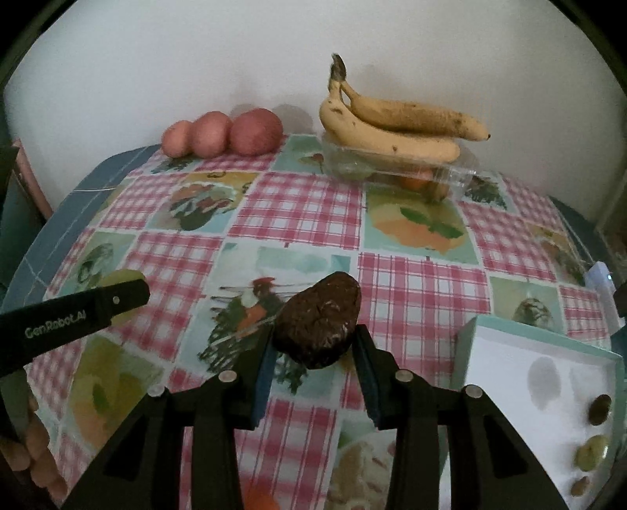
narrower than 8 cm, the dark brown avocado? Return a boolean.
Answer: True
